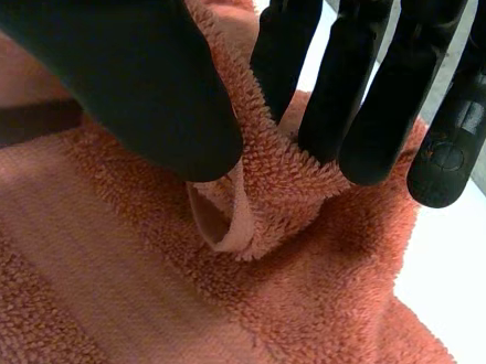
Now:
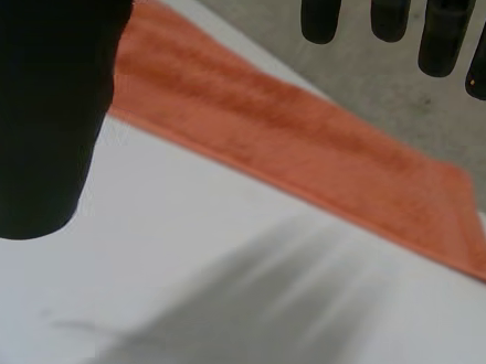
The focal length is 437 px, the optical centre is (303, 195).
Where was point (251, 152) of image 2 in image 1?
hidden
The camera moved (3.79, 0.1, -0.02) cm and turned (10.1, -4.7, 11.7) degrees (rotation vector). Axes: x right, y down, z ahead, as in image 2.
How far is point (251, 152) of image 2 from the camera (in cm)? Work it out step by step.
Same point in image 1: hidden, so can't triangulate
Depth ≈ 37.7 cm
